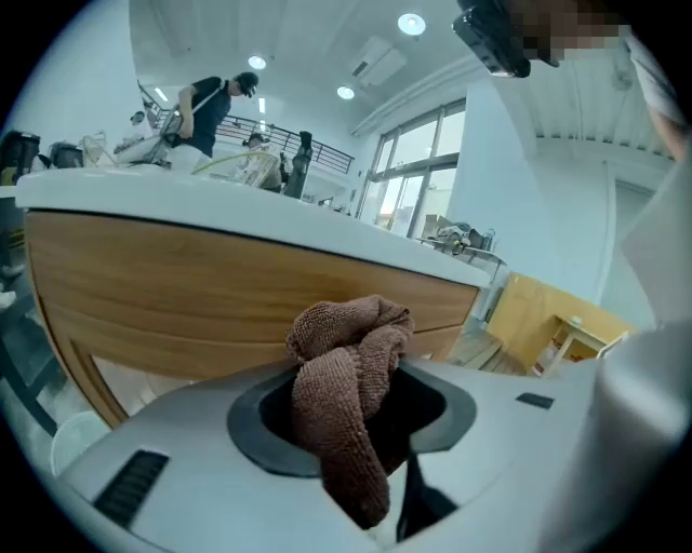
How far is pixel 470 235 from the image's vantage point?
1.466 m

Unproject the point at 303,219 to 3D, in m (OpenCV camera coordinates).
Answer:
(-0.025, -0.031, 0.086)

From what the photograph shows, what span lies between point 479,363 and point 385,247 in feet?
4.889

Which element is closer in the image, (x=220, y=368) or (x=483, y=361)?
(x=220, y=368)

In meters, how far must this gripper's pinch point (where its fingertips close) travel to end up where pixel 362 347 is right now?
0.036

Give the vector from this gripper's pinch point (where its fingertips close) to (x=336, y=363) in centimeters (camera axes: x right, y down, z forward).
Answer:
(-1.3, -1.4, -4.2)

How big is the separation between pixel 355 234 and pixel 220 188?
8.0 cm

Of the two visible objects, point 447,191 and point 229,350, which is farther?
point 447,191

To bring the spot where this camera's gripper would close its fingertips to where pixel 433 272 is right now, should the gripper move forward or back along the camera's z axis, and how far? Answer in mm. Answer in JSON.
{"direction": "forward", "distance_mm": 37}

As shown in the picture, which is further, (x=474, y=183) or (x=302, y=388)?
(x=474, y=183)

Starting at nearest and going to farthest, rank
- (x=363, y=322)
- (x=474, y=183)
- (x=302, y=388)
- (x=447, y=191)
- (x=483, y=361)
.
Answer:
(x=302, y=388)
(x=363, y=322)
(x=483, y=361)
(x=474, y=183)
(x=447, y=191)

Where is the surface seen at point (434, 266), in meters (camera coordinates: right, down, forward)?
(0.081, -0.009, 0.145)

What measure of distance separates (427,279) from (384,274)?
5.6 cm

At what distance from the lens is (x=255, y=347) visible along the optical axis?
100 mm

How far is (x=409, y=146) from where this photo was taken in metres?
3.676

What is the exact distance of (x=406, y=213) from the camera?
357.0 centimetres

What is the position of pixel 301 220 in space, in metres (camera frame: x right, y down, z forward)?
(-0.026, -0.030, 0.086)

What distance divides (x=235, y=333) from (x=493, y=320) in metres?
2.363

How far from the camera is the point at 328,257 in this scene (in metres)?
0.101

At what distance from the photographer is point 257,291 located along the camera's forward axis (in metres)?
0.089

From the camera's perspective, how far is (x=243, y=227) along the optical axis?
74 mm

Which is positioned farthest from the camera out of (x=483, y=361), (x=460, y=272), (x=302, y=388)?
(x=483, y=361)

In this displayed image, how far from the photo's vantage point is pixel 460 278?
0.174 meters

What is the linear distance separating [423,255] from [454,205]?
113.14 inches

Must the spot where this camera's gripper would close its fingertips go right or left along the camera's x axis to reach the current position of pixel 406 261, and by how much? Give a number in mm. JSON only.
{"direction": "right", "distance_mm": 38}

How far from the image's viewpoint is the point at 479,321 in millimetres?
1690

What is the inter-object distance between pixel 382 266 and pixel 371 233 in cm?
2.8
